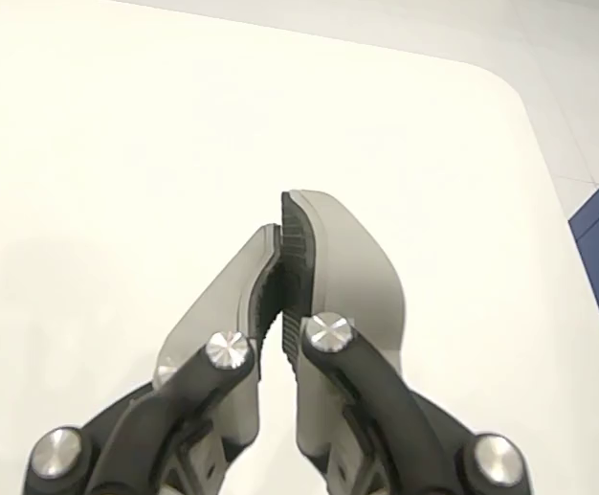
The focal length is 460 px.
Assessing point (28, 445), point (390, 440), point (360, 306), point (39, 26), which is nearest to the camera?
point (390, 440)

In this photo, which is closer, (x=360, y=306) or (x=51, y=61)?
(x=360, y=306)

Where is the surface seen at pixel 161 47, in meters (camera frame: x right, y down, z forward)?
(-0.112, -0.166, 0.364)

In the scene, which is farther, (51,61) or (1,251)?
(51,61)

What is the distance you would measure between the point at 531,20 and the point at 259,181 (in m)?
2.434

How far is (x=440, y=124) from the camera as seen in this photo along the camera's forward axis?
364mm

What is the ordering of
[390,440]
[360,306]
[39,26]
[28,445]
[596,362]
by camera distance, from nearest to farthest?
[390,440] → [360,306] → [28,445] → [596,362] → [39,26]

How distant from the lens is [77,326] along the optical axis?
0.714ft

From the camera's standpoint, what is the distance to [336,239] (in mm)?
106

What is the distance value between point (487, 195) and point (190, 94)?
0.224m

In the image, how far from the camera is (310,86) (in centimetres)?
36.6

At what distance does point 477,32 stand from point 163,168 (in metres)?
2.149

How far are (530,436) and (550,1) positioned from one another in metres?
2.773

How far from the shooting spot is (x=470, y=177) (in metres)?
0.334

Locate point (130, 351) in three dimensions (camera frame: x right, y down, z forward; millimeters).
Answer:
(-79, 50, 216)

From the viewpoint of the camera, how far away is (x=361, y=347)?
0.286 feet

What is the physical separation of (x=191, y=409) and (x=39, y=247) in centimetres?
20.4

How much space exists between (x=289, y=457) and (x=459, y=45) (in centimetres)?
208.6

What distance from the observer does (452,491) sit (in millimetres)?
66

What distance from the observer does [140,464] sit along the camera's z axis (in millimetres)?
66

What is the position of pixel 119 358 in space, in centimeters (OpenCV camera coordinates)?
(-8.4, 5.3, 21.3)

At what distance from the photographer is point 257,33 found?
0.399 metres

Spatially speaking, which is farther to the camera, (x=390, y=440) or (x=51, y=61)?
(x=51, y=61)
